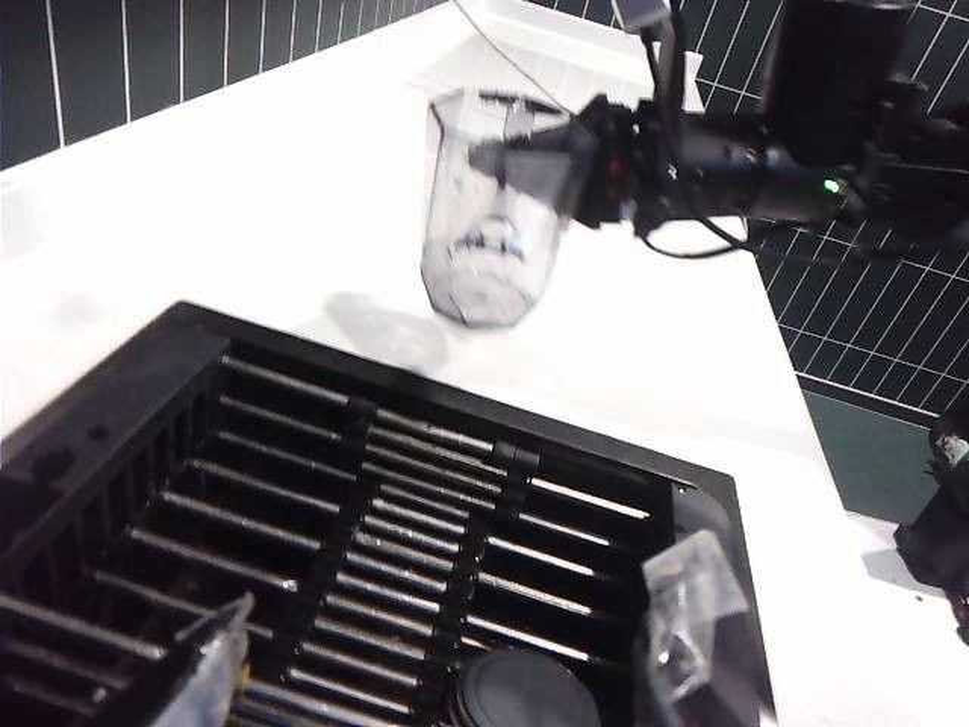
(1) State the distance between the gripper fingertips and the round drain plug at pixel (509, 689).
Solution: 0.293 metres.
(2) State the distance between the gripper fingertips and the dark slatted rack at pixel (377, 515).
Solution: 0.366 metres.
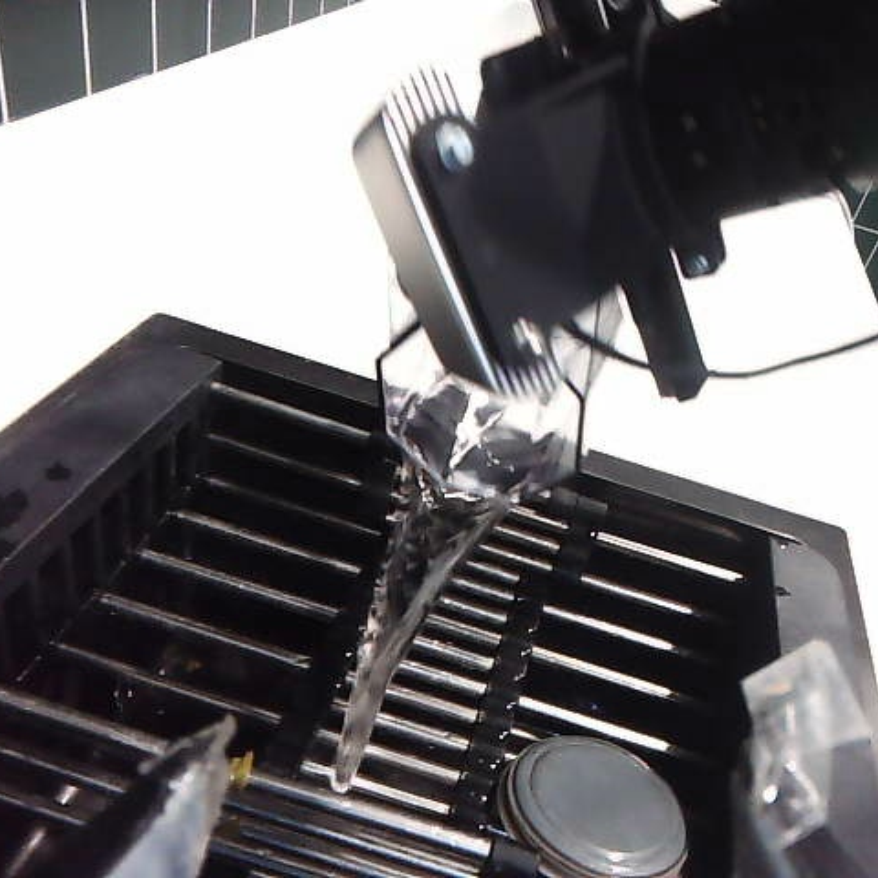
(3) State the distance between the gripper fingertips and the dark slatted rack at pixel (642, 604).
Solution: 0.361 metres.
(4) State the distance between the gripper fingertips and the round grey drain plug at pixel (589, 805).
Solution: 0.272 metres.
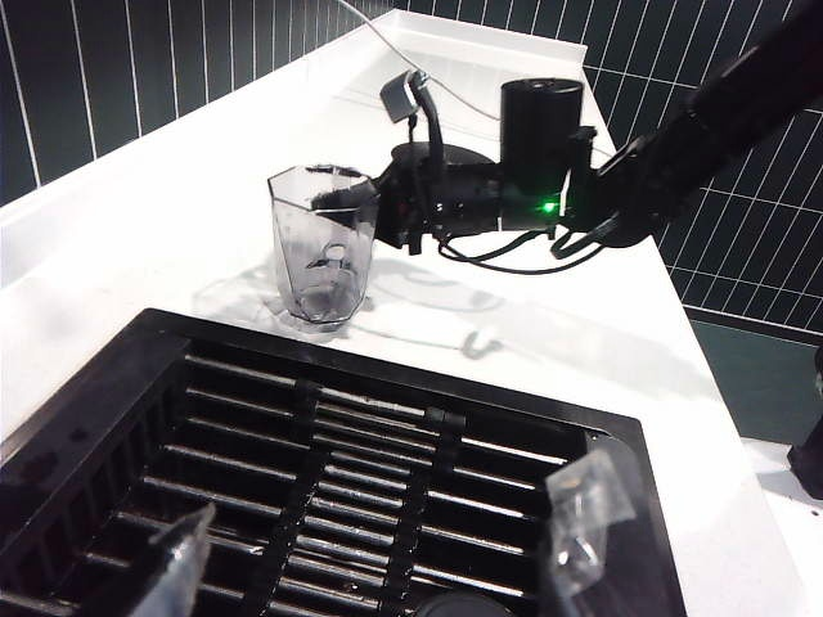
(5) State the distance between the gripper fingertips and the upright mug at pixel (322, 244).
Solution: 0.343 metres.
